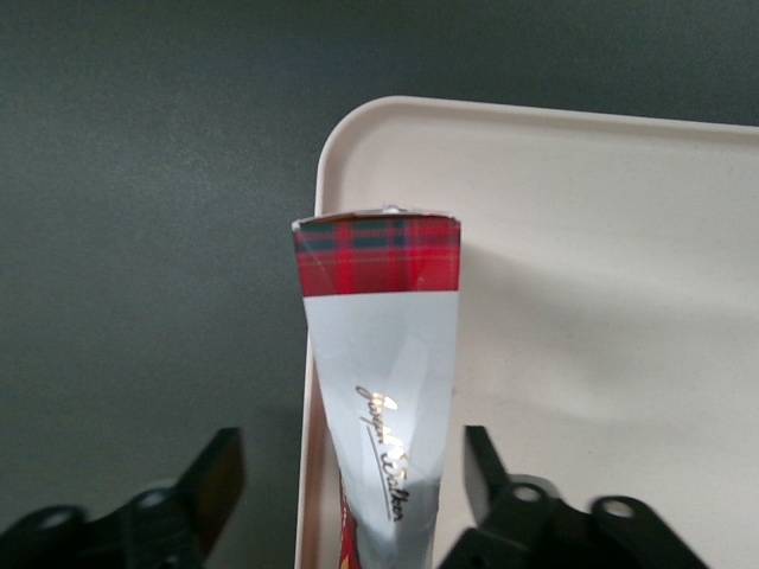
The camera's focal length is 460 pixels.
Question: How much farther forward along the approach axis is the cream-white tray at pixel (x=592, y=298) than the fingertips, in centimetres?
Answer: ~5.6cm

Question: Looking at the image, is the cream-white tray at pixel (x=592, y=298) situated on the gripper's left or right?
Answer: right

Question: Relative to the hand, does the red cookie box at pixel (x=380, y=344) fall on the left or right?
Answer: right

